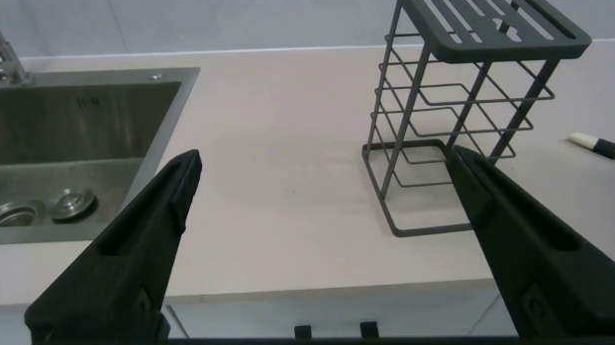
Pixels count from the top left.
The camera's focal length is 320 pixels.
What distance separates pixel (x=47, y=171) from the camera (cm)? Number only.
=> 64.8
Pixel (x=394, y=210) and pixel (x=129, y=120): which of them is farther from the lens?
=> pixel (x=129, y=120)
Out of pixel (x=51, y=200) and pixel (x=176, y=40), which one is the farther away?
=> pixel (x=176, y=40)
Give the depth of pixel (x=126, y=36) relative to the camera. In cm, please. Number only.
=> 67.3
Between pixel (x=126, y=36) and pixel (x=394, y=210), how far is it (cm)? Number only.
=> 66.6
What is the distance between pixel (x=51, y=200) and pixel (x=176, y=40), measured point to point (cm)? Number only.
=> 40.8
